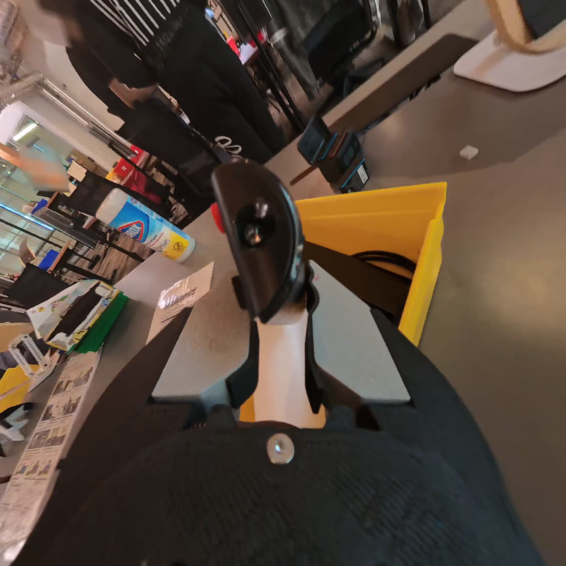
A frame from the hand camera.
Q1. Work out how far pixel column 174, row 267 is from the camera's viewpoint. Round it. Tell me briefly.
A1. Roughly 0.69 m.

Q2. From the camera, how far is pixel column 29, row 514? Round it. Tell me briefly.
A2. 0.54 m or so.

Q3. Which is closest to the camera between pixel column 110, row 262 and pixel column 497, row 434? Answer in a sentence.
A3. Pixel column 497, row 434 is nearer.

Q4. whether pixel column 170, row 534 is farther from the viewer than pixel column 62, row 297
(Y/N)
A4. N

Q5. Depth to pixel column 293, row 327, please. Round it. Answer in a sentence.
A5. The camera is 0.32 m from pixel column 293, row 327.

